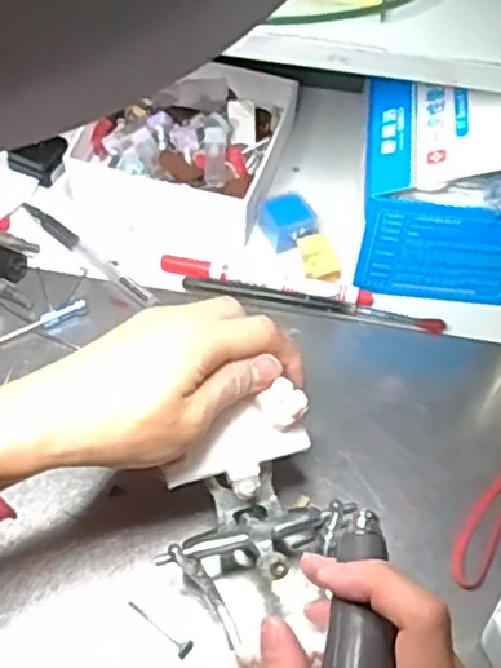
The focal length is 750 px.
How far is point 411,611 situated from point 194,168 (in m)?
0.36

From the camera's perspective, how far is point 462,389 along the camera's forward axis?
0.46m

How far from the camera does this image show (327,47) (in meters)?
0.42

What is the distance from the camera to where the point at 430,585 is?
1.240ft

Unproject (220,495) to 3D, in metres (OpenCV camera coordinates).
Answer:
(-0.015, 0.083, 0.374)

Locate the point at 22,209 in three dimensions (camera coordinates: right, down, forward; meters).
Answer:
(-0.156, -0.082, 0.530)

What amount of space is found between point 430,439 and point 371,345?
0.07m

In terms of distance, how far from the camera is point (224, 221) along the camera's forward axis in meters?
0.51

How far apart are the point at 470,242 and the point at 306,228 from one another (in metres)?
0.11

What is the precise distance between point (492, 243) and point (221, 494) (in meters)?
0.22

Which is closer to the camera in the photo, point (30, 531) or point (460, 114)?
point (30, 531)

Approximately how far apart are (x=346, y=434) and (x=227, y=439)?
3.77 inches

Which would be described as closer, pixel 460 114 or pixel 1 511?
pixel 1 511

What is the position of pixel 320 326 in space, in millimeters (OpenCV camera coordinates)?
(44, -3, 477)

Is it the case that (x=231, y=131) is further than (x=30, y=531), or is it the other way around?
(x=231, y=131)

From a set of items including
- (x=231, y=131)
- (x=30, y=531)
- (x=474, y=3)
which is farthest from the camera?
(x=231, y=131)

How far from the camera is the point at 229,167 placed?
53.4 cm

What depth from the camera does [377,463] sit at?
42.0cm

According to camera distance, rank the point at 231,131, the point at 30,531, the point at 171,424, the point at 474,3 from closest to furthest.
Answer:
the point at 171,424 < the point at 30,531 < the point at 474,3 < the point at 231,131

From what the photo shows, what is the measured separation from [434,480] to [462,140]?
0.617 ft

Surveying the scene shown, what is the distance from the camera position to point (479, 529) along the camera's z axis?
0.40 metres

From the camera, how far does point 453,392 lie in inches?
18.04

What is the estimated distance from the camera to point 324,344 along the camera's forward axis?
1.538 ft
